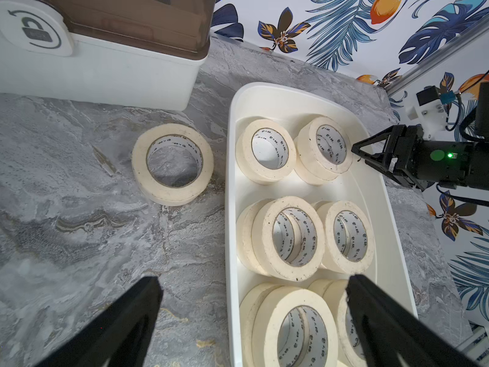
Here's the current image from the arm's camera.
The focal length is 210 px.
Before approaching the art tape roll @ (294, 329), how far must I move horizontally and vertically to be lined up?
right by 6.4 cm, down by 26.8 cm

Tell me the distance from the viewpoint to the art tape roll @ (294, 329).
approximately 32.6 cm

